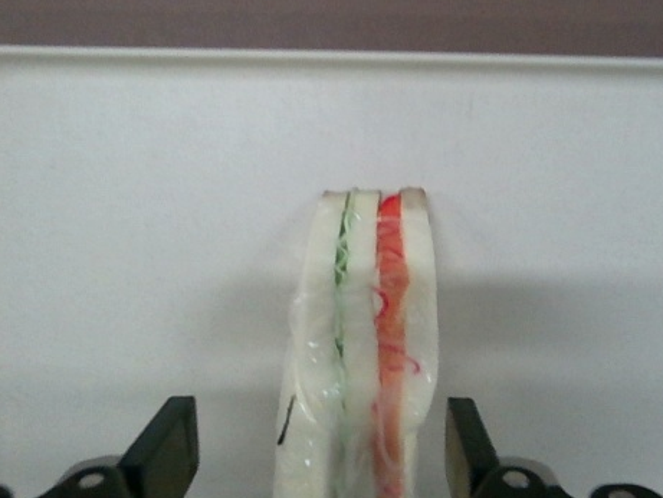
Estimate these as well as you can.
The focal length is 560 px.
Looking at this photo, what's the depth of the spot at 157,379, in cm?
25.4 cm.
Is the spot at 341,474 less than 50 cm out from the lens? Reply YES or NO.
YES.
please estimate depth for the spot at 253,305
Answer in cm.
25.0 cm.
